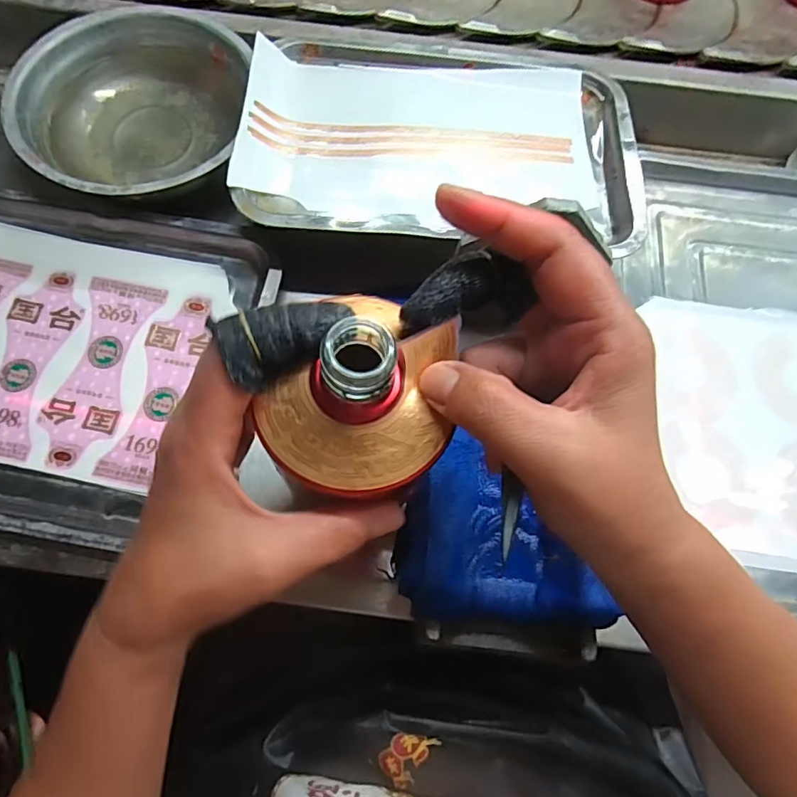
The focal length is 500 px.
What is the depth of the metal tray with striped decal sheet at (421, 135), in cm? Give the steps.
Opposite edges: (237, 129), (642, 168)
True size: about 32.9 cm
Size in the image = sqrt((642 - 237)^2 + (168 - 129)^2) = 407 px
Distance = focal length * true size / size in the image = 500 * 32.9 / 407 = 40.4 cm
